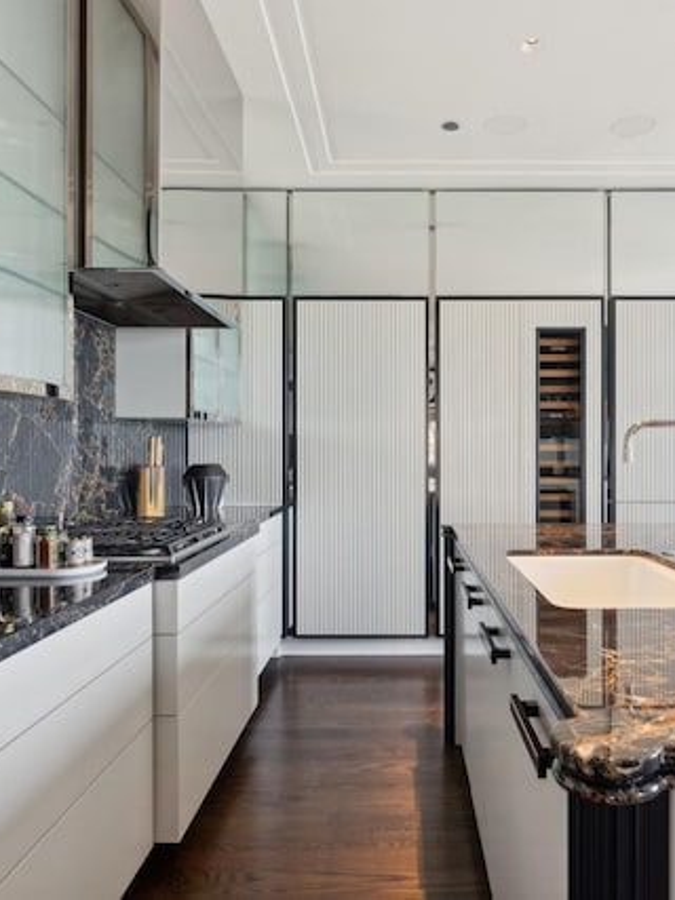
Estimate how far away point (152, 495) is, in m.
3.264
